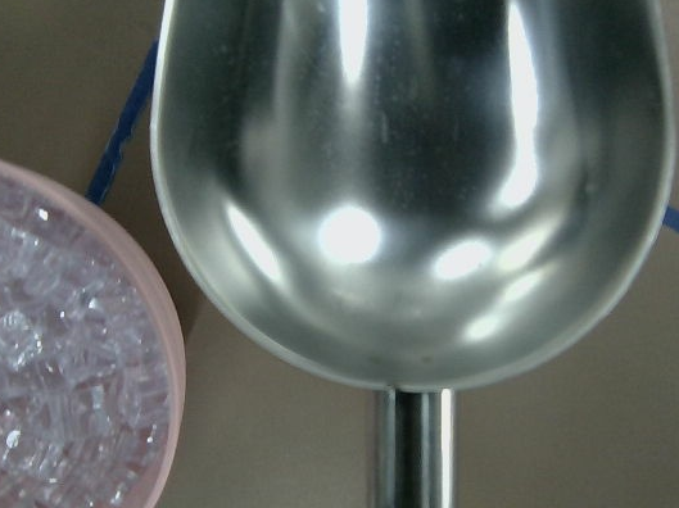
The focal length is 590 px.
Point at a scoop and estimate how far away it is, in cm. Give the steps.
Pixel: (412, 169)
Edges: (198, 282), (629, 282)
Size in pixels = 629 − 198 = 431 px
True size ≈ 9.0 cm
Depth = focal length × true size ÷ size in pixels = 590 × 9.0 ÷ 431 = 12.3 cm
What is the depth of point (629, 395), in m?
0.341
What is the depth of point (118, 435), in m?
0.288
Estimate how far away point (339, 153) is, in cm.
12.4
